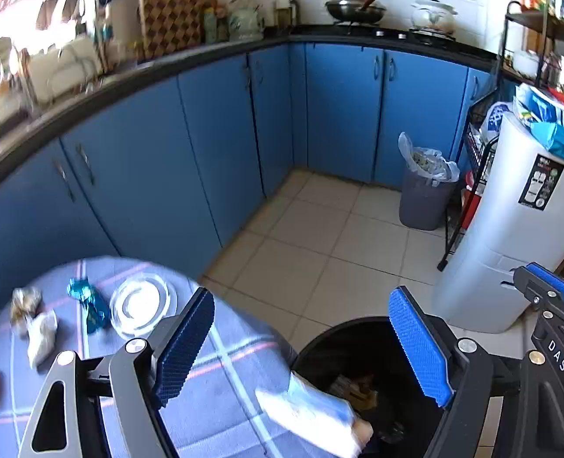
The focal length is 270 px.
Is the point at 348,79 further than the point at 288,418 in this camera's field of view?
Yes

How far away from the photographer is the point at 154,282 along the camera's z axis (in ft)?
0.973

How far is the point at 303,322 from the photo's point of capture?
0.886 metres

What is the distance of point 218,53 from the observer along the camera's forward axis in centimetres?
73.3

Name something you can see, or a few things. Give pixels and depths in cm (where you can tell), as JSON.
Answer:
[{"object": "shiny teal foil wrapper", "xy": [91, 304], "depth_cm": 24.7}, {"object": "grey bin", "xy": [424, 202], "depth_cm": 104.5}, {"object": "pale blue-and-white packet", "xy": [315, 418], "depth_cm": 16.6}, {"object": "crumpled white tissue", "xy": [42, 337]}, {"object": "white appliance", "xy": [520, 228], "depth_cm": 46.5}, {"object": "table", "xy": [223, 425], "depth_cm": 18.1}]

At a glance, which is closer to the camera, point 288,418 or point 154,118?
point 288,418

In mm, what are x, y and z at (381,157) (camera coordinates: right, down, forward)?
(500, -363, 1263)

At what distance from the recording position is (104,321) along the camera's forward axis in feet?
0.818

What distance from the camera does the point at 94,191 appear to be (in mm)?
517

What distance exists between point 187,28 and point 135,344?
134.8cm

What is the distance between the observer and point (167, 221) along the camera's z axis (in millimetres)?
782

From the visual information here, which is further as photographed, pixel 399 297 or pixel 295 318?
pixel 295 318

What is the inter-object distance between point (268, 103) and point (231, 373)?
111.1 cm

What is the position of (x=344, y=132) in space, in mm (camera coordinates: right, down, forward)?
(311, -483, 1267)

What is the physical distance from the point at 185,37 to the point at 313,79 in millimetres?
655

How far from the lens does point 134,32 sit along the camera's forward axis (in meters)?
0.812

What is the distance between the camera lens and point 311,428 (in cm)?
16.4

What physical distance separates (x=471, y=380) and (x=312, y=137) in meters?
1.432
